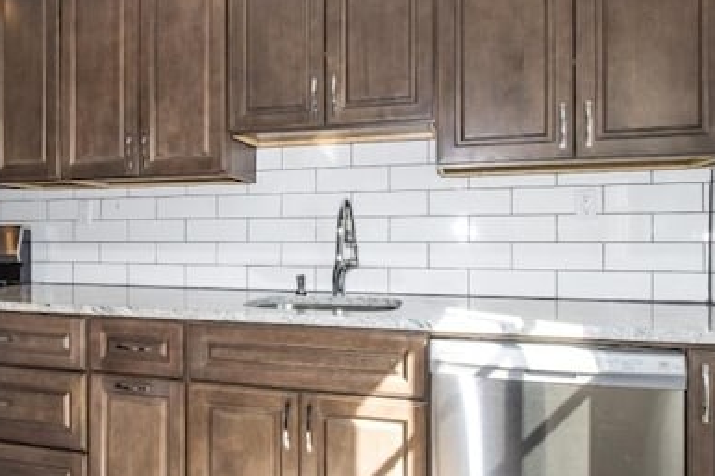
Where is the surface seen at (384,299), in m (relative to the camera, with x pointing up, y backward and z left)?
(-0.23, -2.42, -0.09)

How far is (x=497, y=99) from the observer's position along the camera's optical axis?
211 centimetres

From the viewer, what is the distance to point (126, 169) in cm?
240

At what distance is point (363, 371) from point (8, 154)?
1.78 metres

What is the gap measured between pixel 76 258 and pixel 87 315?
2.83 ft

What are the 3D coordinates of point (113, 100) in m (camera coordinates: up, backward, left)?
(0.55, -2.41, 0.97)

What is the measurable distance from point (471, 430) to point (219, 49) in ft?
5.17

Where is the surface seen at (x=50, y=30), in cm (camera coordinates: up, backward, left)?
(85, -246, 126)

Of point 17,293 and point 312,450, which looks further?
point 17,293

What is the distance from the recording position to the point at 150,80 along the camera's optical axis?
2366 millimetres

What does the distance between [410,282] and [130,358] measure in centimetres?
110

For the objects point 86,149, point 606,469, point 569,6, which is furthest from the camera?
point 86,149

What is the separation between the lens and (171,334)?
6.70 feet

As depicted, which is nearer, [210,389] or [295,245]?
[210,389]

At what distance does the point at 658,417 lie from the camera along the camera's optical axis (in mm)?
1721

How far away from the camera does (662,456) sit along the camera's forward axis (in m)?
1.72

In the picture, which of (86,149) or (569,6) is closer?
(569,6)

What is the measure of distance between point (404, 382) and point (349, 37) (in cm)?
118

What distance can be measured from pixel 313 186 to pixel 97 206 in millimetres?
1071

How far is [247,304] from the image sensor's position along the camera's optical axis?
86.1 inches

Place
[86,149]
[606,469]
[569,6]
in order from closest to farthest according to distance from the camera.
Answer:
[606,469], [569,6], [86,149]

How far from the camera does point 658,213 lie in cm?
235

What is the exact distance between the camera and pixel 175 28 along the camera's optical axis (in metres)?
2.35
